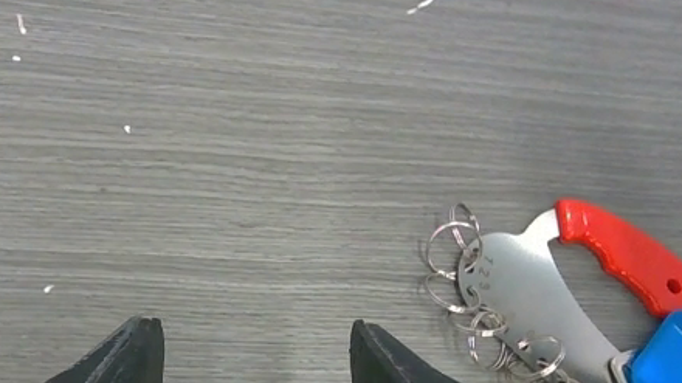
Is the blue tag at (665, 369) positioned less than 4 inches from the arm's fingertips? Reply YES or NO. NO.
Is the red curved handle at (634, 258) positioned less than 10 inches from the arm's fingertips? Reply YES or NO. YES.
